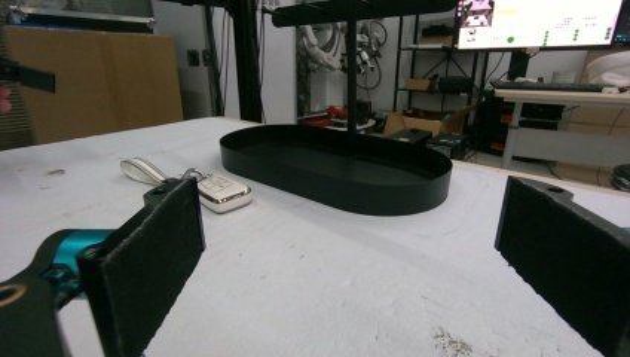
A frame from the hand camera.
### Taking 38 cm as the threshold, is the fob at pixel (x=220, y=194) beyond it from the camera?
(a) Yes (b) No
b

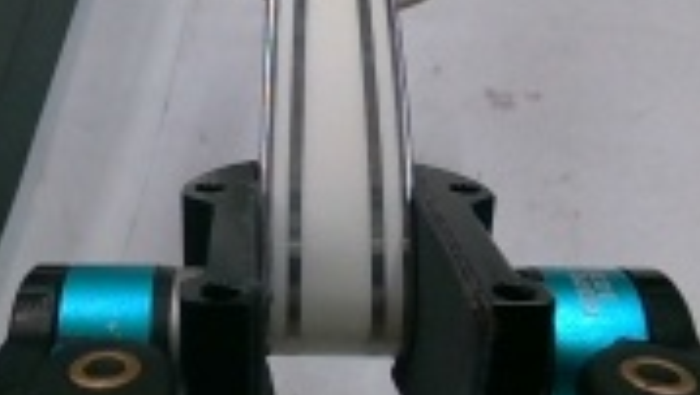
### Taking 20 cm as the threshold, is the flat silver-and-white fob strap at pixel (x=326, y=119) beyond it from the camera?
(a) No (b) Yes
a

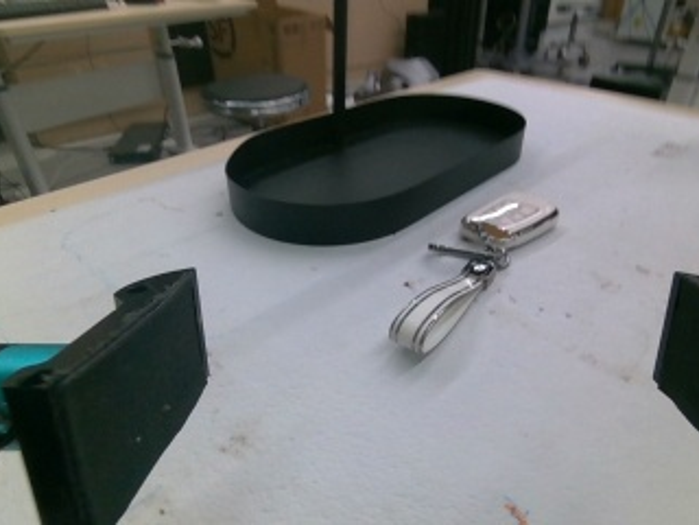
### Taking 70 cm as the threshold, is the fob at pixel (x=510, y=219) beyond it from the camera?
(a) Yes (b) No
b

